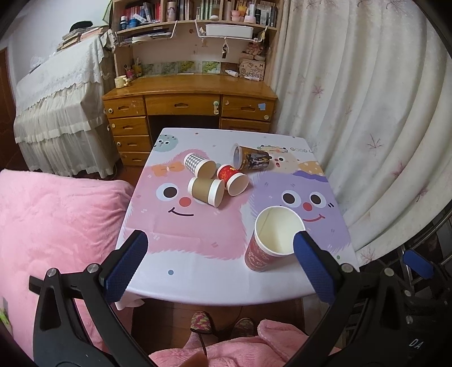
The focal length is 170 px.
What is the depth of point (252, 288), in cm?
35.8
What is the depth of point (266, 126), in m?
1.21
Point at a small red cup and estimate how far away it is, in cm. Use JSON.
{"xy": [236, 181], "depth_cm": 51.4}
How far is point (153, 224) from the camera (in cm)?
45.8
